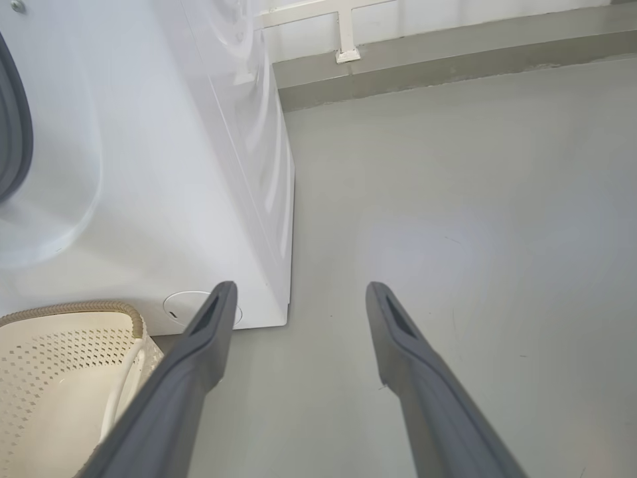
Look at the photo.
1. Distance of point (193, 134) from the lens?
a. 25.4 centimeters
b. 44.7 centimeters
a. 25.4 centimeters
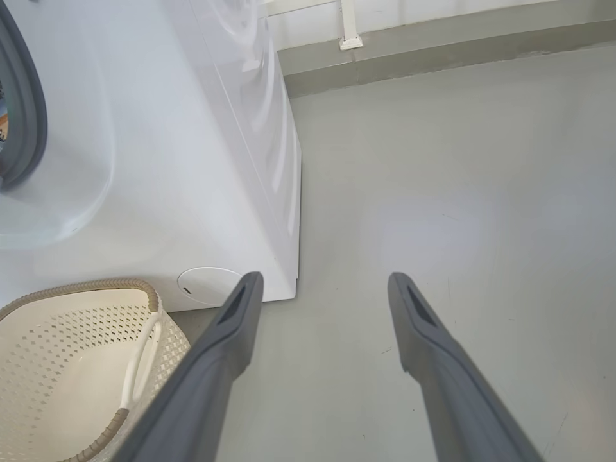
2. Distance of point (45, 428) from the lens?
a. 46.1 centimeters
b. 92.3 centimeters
a. 46.1 centimeters
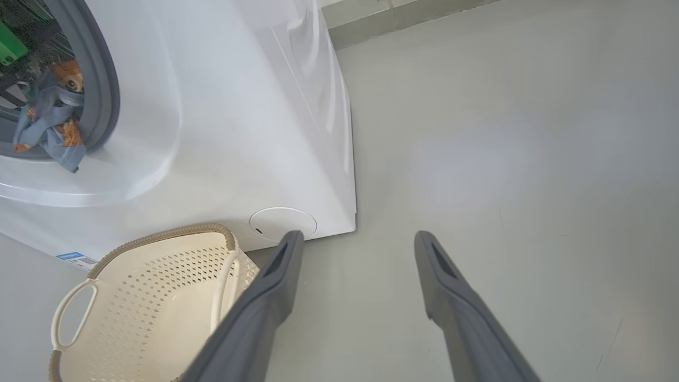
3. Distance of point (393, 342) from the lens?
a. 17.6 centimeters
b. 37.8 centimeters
b. 37.8 centimeters
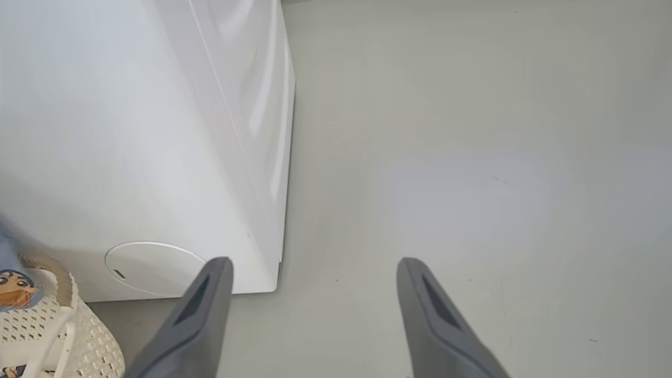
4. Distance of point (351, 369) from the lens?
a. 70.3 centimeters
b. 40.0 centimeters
b. 40.0 centimeters
